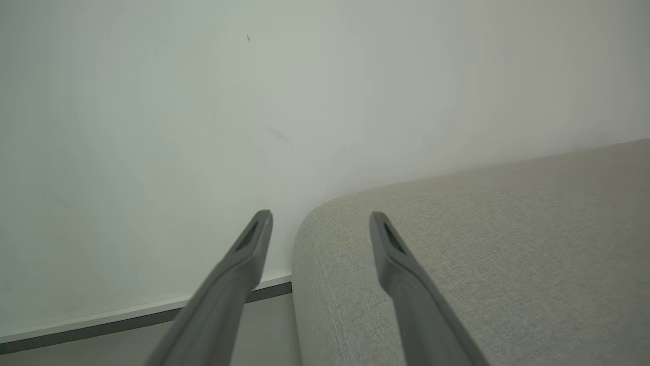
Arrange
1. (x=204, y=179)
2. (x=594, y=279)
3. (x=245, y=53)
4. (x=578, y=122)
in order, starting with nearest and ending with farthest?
(x=594, y=279) < (x=245, y=53) < (x=204, y=179) < (x=578, y=122)

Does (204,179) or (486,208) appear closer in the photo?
(486,208)

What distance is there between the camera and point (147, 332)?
59.7 cm

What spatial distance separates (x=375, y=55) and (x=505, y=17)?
29.6cm

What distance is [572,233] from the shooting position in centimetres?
25.6

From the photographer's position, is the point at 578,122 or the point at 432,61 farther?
the point at 578,122

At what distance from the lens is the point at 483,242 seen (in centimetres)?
26.7

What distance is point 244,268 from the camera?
8.2 centimetres

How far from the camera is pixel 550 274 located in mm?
218

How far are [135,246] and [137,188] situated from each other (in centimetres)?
14.0

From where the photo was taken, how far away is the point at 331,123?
19.90 inches

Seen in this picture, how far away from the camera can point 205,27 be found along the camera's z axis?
1.271ft

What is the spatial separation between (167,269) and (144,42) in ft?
1.512

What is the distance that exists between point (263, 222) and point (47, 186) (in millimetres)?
587

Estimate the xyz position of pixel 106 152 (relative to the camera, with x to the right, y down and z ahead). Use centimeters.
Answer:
(-38.8, -9.1, 43.2)

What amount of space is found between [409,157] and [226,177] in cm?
41.4

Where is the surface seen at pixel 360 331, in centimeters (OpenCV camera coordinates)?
(3.5, 11.8, 22.5)

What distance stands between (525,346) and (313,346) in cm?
18.9

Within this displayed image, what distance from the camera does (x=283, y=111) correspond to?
18.62 inches

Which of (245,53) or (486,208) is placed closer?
(486,208)

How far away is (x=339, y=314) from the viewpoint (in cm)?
25.1

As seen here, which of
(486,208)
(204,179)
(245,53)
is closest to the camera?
(486,208)

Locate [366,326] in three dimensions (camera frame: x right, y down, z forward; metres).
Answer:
(0.041, 0.114, 0.226)
